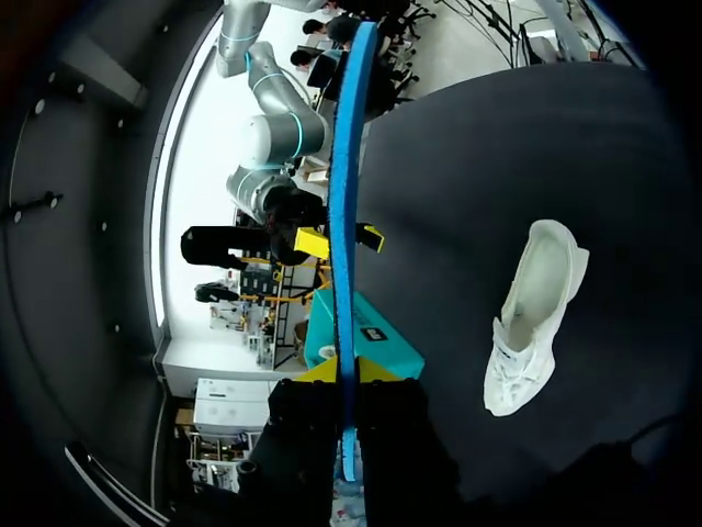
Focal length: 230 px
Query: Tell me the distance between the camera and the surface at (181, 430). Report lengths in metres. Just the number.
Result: 1.88
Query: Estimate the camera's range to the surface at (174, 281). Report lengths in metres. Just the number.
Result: 2.73
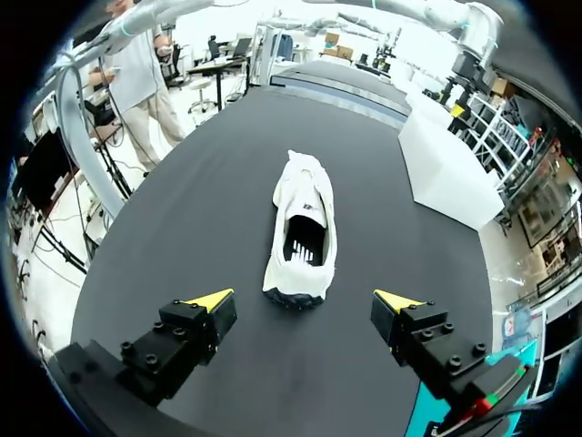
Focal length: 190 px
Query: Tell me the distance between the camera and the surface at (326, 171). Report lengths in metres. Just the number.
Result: 0.44
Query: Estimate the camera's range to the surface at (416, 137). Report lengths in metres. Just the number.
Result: 0.48
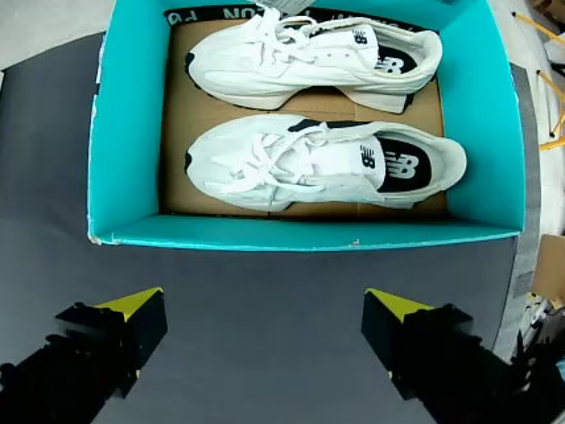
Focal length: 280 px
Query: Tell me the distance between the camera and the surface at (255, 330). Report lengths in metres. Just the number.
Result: 0.36
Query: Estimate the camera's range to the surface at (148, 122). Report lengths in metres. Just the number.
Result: 0.28
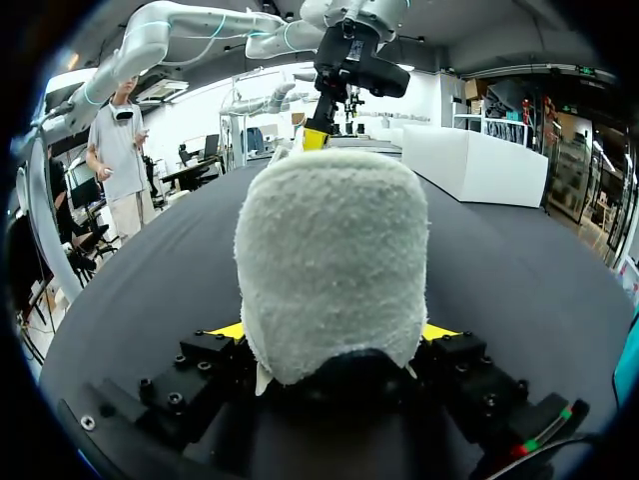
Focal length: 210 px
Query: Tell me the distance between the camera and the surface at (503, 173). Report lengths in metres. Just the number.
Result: 0.31
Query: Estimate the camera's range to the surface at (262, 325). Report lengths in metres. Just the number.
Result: 0.06
